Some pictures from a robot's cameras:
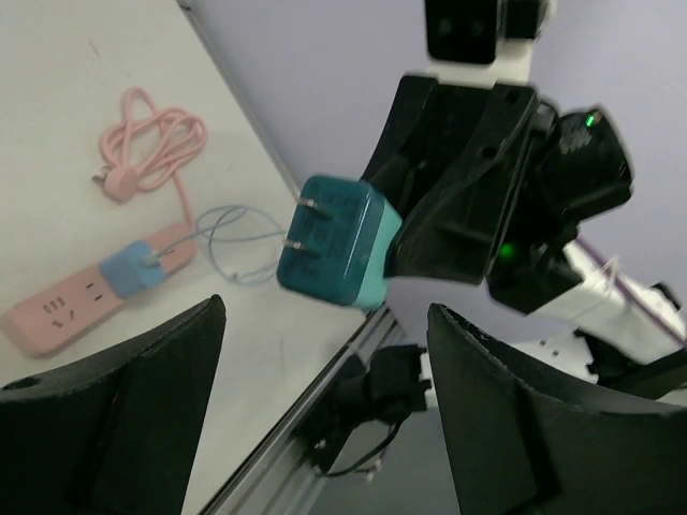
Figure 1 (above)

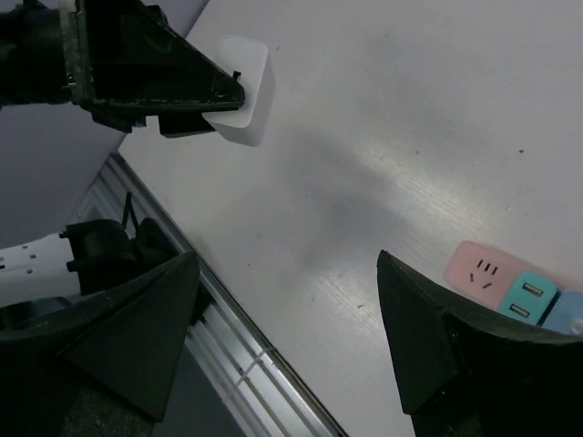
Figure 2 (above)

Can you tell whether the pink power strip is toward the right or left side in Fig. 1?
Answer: left
